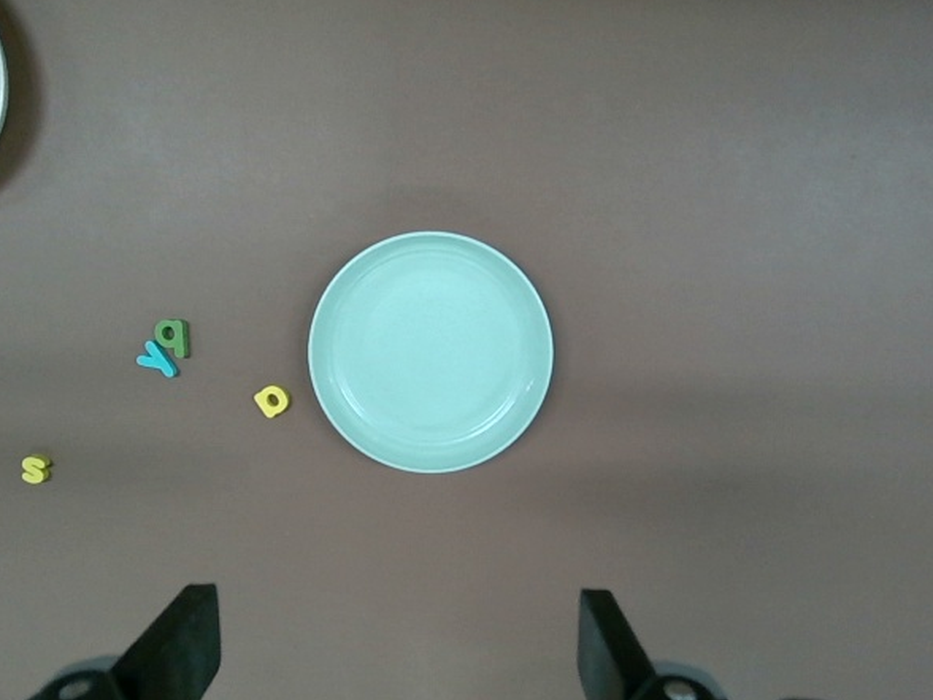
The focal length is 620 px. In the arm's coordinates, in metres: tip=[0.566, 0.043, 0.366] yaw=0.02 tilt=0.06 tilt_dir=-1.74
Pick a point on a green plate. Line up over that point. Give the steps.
Green plate: at (432, 351)
Spot straight below the gripper: (432, 374)
Offset right in the image: about 0.000 m
Offset up in the image: about 0.019 m
Image right, in the arm's axes = (cos(yaw), sin(yaw)) = (cos(0.02), sin(0.02)) = (1.000, 0.020)
Image up, in the arm's axes = (-sin(yaw), cos(yaw)) = (-0.020, 1.000)
Move = offset right * image right + offset up * image up = 0.000 * (1.000, 0.020) + 0.019 * (-0.020, 1.000) = (0.000, 0.019) m
Target = tip + move = (0.566, 0.043) + (0.000, 0.019) = (0.566, 0.062) m
Distance to move = sqrt(0.000^2 + 0.019^2) = 0.019 m
Lined up before the move (within 0.02 m)? 0.019 < 0.02, so yes
